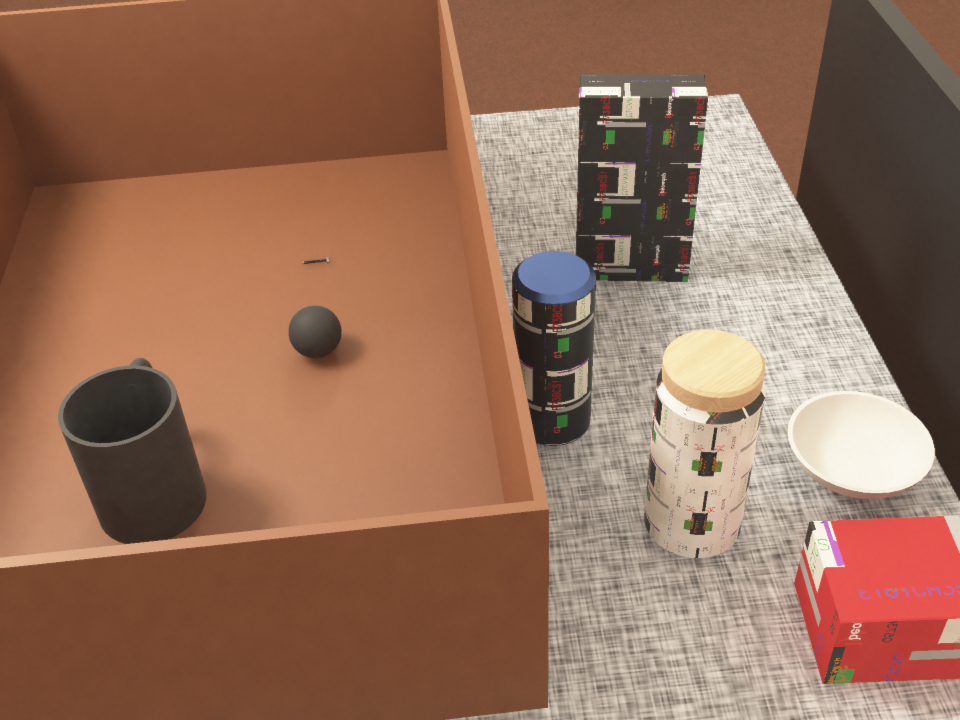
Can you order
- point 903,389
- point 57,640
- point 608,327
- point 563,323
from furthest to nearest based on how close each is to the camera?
point 903,389
point 608,327
point 563,323
point 57,640

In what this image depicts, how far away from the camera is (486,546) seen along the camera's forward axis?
20.52 inches

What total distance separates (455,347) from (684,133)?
23.2 centimetres

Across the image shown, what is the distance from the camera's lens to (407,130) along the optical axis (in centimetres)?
104.2

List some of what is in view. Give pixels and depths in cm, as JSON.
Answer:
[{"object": "bowl", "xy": [860, 444], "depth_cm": 75.6}, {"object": "ball", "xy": [314, 331], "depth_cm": 81.7}]

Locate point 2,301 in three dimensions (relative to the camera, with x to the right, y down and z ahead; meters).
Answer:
(-0.391, -0.048, 0.911)

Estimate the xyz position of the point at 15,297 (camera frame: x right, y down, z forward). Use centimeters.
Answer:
(-38.2, -5.1, 91.5)

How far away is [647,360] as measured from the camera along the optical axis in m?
0.833

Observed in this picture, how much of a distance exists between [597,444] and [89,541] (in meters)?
0.343

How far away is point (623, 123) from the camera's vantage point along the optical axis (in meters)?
0.808

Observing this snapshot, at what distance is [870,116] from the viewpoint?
3.321 ft

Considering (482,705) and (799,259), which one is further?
(799,259)

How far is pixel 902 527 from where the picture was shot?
631 millimetres

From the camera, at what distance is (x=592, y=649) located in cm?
64.9

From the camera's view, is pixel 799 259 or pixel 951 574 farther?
pixel 799 259

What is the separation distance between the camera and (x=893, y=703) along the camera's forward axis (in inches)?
24.24

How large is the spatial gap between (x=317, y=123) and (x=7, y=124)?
0.891 feet

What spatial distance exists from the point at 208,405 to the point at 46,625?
29.9 centimetres
